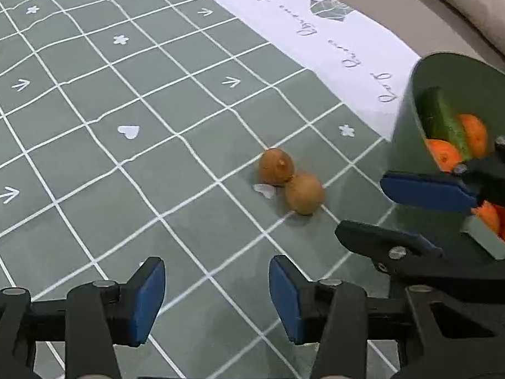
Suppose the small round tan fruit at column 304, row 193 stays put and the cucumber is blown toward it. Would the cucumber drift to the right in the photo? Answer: No
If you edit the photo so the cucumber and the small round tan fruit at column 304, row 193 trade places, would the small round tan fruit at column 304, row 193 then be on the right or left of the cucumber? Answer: Right
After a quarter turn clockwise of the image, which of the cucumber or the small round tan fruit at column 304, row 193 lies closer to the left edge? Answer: The small round tan fruit
